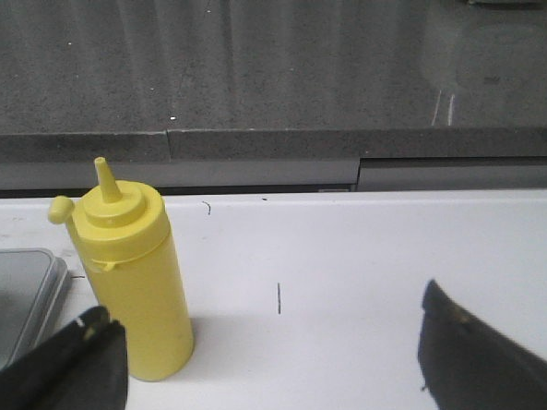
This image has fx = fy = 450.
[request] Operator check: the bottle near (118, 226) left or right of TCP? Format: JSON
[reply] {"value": "left"}
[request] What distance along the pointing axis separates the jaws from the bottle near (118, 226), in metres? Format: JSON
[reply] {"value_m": 0.16}
